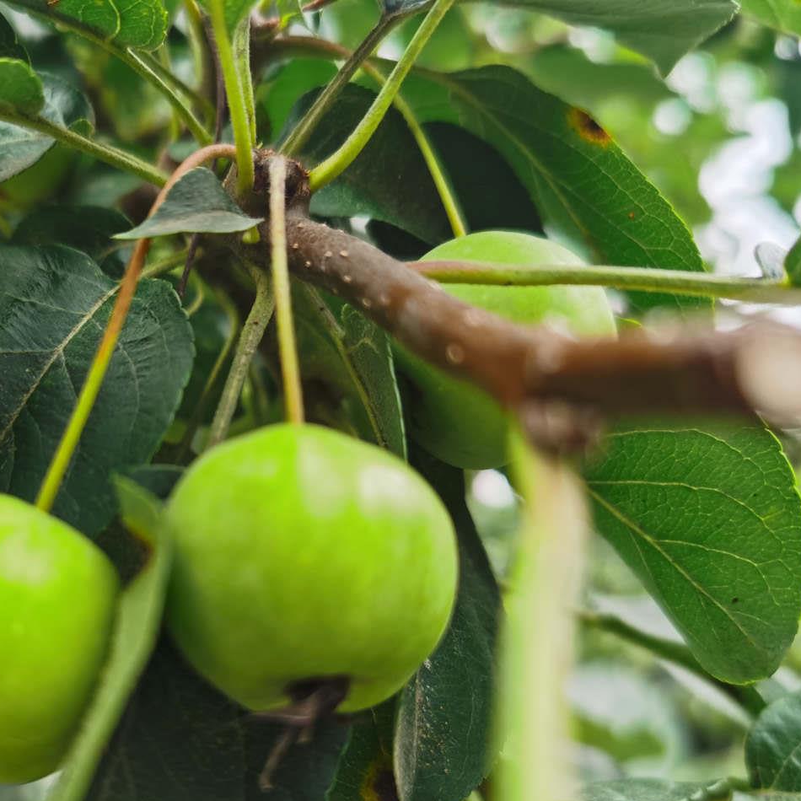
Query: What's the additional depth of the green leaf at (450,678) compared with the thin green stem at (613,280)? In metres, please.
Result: 0.026 metres.
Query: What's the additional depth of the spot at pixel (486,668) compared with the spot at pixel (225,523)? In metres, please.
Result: 0.048 metres.
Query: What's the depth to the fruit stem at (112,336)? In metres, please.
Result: 0.148 metres.
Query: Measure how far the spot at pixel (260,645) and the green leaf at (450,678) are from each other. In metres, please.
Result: 0.048 metres.
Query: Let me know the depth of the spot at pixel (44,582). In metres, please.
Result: 0.133 metres.
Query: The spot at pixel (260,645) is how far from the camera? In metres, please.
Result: 0.130 metres.
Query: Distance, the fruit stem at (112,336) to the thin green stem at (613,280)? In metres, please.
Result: 0.045 metres.
